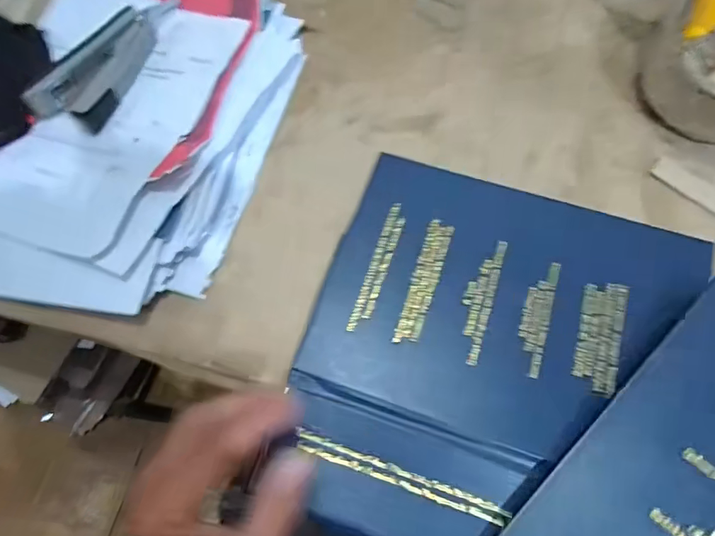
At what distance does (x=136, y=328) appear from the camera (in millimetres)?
344

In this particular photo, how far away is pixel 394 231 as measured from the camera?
38.7 centimetres

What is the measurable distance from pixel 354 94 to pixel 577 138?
206mm

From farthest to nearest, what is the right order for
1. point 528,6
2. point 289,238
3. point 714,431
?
1. point 528,6
2. point 289,238
3. point 714,431

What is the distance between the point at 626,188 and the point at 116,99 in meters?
0.454

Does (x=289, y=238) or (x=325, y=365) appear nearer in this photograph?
(x=325, y=365)

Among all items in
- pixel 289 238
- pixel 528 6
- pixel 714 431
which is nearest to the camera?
pixel 714 431

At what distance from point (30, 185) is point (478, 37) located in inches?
17.36

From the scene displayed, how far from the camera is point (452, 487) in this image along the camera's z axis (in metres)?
0.310

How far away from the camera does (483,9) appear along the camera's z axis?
0.484 m

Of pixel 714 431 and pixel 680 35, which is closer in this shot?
pixel 714 431

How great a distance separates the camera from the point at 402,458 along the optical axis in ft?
1.050

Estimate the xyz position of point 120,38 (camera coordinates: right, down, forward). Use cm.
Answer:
(-21.6, -20.7, 41.9)

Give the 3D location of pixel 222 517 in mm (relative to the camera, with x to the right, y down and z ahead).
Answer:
(-70, 129, 228)

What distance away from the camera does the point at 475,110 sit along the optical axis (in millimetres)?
444

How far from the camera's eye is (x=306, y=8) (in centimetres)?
48.5

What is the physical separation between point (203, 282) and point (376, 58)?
0.893 ft

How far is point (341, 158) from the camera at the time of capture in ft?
1.378

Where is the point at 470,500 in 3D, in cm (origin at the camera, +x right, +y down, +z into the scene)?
(7.6, 15.7, 30.7)

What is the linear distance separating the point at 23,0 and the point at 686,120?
0.660 meters

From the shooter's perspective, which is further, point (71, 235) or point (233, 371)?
point (71, 235)

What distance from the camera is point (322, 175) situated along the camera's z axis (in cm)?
41.3

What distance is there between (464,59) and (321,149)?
170 millimetres
